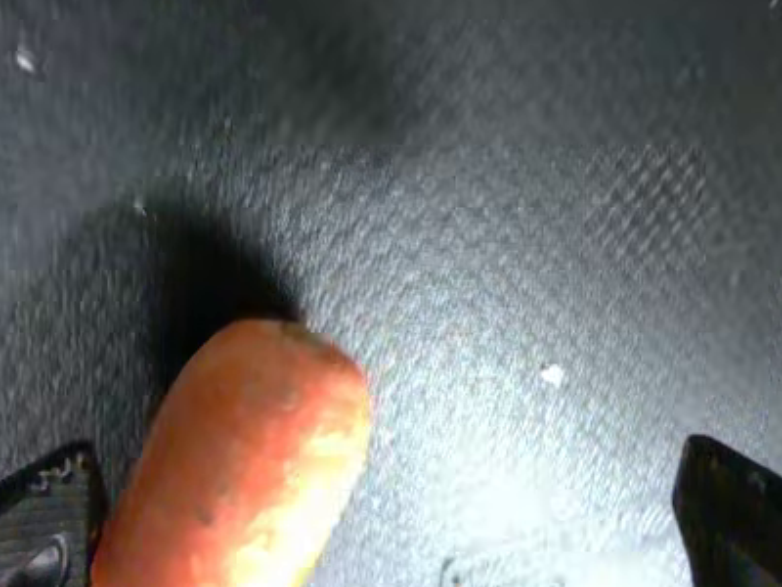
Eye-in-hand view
Q: In the wrist camera image, what side-to-side and up-down translation aligns the tool tip with the carrot located at <237, 470>?
A: left: 0.021 m and up: 0.004 m
